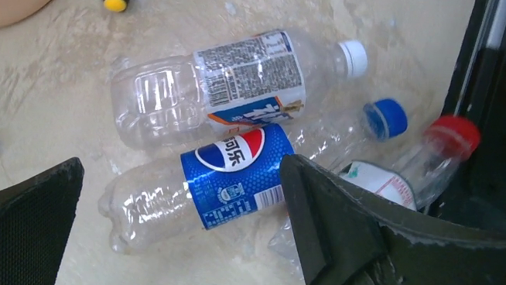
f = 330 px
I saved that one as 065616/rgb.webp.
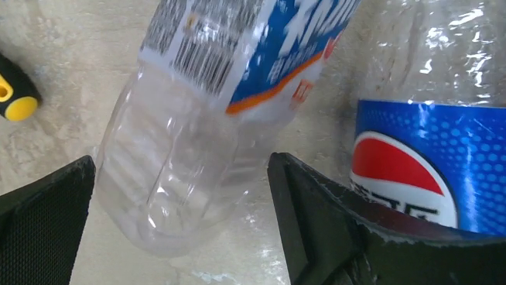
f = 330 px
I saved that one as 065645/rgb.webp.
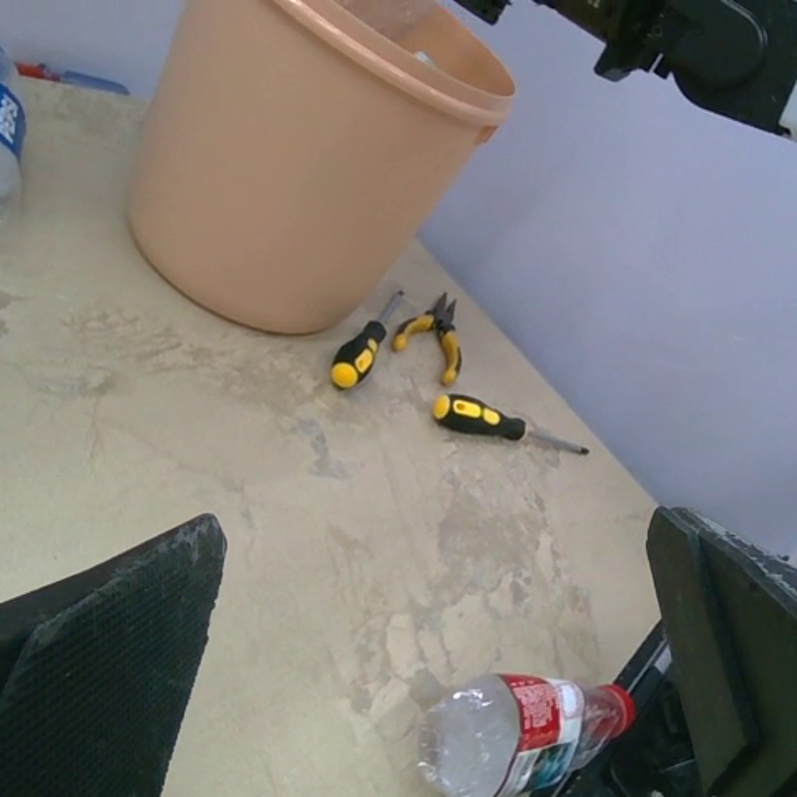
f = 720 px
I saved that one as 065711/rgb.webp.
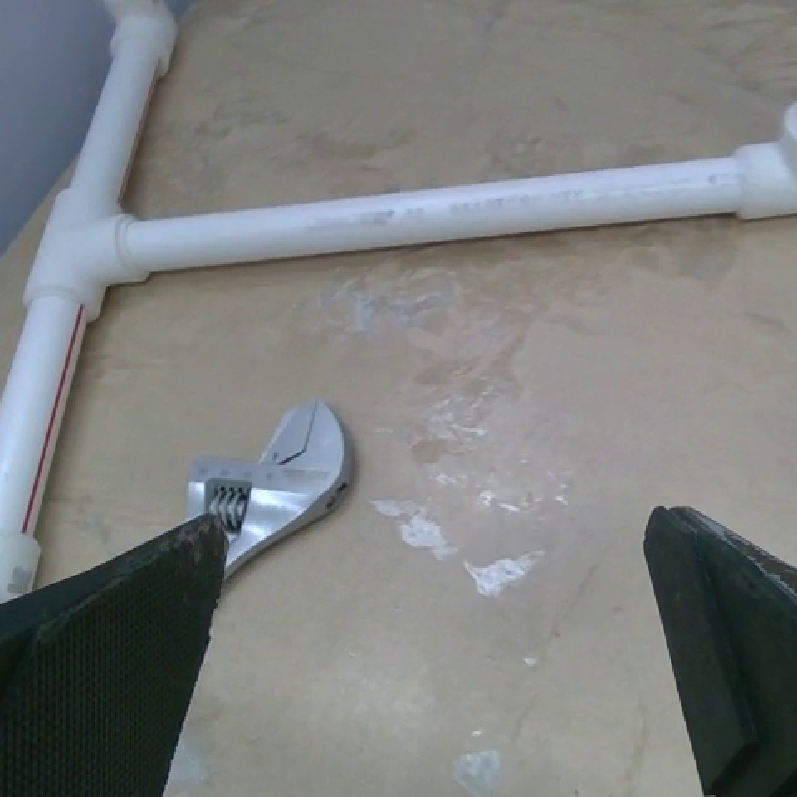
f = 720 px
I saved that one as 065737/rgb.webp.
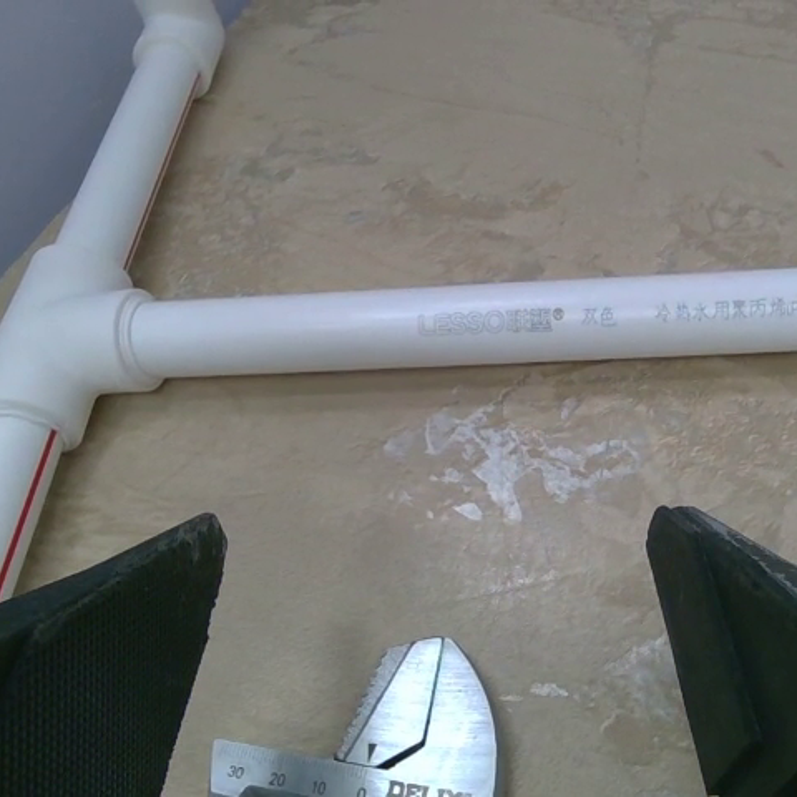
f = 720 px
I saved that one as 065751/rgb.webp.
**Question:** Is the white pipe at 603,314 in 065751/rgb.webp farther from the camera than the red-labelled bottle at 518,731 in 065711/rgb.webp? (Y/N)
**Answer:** N.

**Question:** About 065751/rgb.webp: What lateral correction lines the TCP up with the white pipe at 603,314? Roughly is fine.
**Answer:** Right by 4 cm.

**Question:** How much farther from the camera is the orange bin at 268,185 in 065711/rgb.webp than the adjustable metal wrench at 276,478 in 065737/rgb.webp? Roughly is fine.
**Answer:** 18 cm.

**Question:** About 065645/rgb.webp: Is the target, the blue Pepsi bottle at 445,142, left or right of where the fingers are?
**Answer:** Right.

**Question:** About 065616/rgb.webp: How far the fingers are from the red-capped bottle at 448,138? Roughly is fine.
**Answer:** 21 cm.

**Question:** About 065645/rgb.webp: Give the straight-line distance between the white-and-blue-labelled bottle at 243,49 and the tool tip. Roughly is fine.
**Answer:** 6 cm.

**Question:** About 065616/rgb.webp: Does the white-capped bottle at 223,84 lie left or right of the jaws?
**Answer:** Right.

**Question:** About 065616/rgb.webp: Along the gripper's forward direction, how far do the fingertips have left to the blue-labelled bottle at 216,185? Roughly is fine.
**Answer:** 3 cm.

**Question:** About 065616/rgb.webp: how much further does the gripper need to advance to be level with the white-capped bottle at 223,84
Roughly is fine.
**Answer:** 9 cm.

